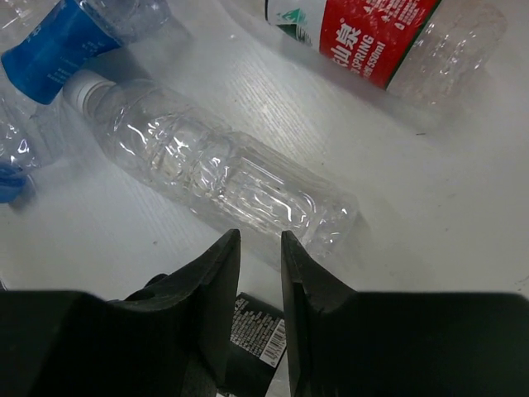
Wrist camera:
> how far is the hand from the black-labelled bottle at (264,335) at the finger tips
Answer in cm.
7.1
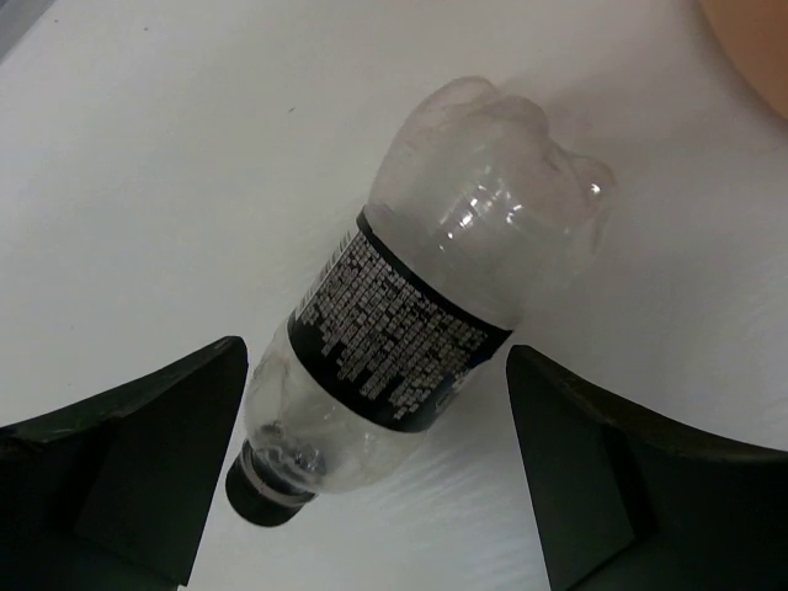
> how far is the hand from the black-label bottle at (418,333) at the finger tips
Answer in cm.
3.3
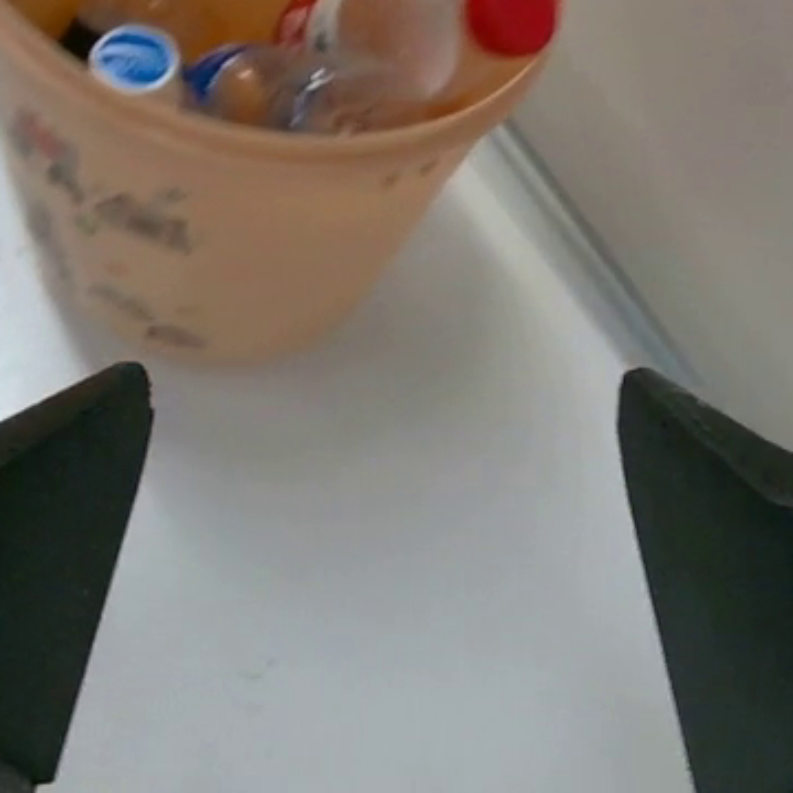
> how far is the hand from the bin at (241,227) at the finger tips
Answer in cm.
18.1
